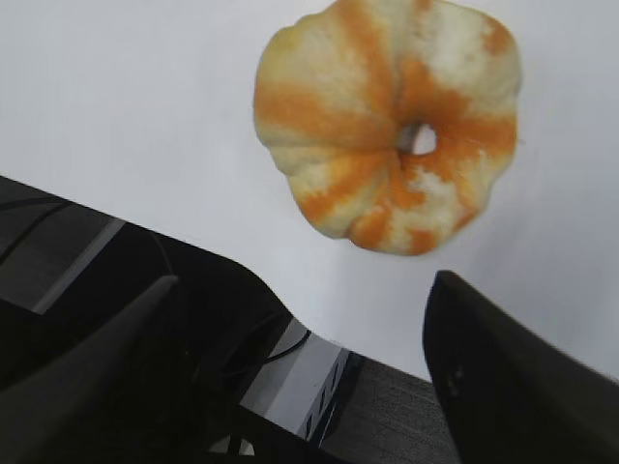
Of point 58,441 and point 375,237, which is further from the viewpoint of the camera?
point 375,237

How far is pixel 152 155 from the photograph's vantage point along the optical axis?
0.748 ft

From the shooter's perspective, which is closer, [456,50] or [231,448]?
[456,50]

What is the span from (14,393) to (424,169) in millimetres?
149

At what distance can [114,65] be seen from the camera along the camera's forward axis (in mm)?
223

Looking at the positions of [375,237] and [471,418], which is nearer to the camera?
[471,418]

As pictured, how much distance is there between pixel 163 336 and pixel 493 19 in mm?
142

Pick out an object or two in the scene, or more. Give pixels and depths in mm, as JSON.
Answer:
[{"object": "croissant", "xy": [381, 116], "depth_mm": 158}]

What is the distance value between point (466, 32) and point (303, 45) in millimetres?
53

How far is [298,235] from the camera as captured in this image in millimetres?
219

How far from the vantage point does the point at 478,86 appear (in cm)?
16.0

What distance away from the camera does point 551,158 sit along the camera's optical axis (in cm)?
18.8

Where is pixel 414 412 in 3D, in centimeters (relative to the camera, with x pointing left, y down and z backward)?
(-22.7, 43.8, -105.7)

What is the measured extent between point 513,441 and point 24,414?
7.3 cm

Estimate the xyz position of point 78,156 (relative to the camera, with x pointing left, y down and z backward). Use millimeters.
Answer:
(116, -29, -239)

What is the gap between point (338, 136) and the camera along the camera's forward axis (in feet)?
0.514

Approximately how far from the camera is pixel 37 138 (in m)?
0.243

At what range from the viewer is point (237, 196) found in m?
0.222
